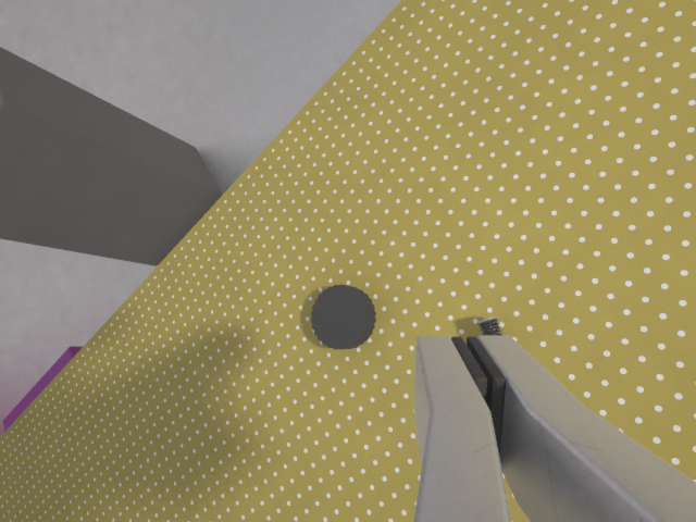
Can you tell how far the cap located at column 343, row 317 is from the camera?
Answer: ~25.8 centimetres.
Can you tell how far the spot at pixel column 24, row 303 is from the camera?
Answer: ~212.8 centimetres.
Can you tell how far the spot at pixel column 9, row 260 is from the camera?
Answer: ~228.5 centimetres.
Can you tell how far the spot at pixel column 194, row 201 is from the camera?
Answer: ~151.4 centimetres.
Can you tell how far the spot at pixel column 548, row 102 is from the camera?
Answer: ~23.4 centimetres.
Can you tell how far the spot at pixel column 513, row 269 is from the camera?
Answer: ~22.8 centimetres.
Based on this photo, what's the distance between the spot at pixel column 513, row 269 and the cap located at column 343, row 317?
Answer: ~10.5 centimetres.
